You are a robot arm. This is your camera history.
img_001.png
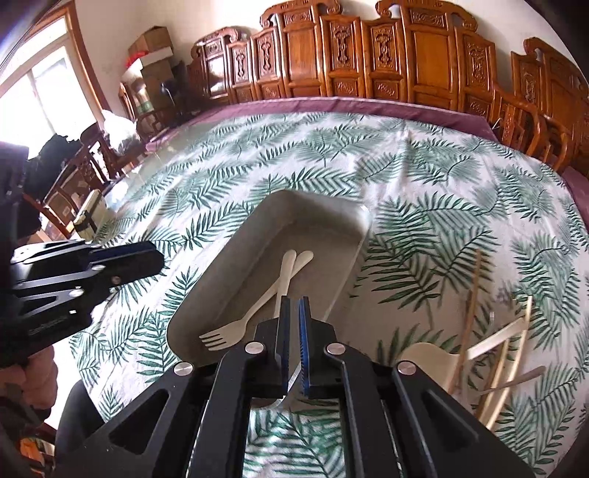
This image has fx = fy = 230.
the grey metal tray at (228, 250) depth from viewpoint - 22.2 cm
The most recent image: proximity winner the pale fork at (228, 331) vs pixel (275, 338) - pixel (275, 338)
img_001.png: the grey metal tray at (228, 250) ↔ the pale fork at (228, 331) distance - 8.1 cm
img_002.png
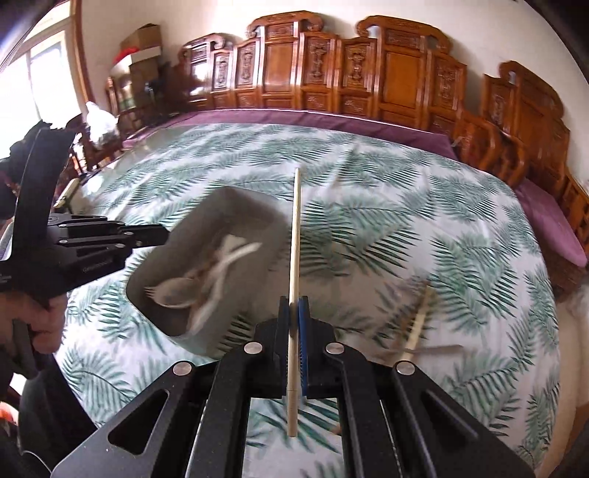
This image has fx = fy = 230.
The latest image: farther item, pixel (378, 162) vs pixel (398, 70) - pixel (398, 70)
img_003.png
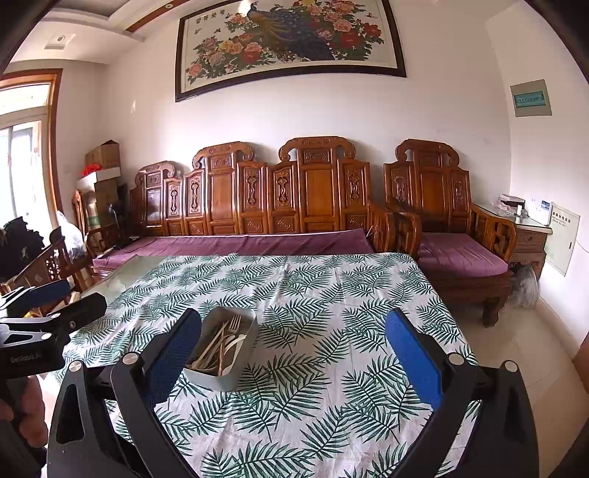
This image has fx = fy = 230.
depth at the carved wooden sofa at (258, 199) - 155.3 cm
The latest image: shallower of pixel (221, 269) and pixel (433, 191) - pixel (221, 269)
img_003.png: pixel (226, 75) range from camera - 130.7 cm
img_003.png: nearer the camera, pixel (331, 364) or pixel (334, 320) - pixel (331, 364)
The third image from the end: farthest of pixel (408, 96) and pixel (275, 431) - pixel (408, 96)
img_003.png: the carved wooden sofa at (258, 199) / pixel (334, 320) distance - 119.1 cm
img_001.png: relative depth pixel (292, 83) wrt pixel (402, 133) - 67.1 cm
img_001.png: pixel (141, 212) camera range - 42.0 cm
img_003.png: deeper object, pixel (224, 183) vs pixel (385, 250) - pixel (224, 183)
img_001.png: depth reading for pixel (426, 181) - 30.0 cm
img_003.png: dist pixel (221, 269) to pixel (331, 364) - 58.3 cm
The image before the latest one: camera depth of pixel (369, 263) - 27.7 cm
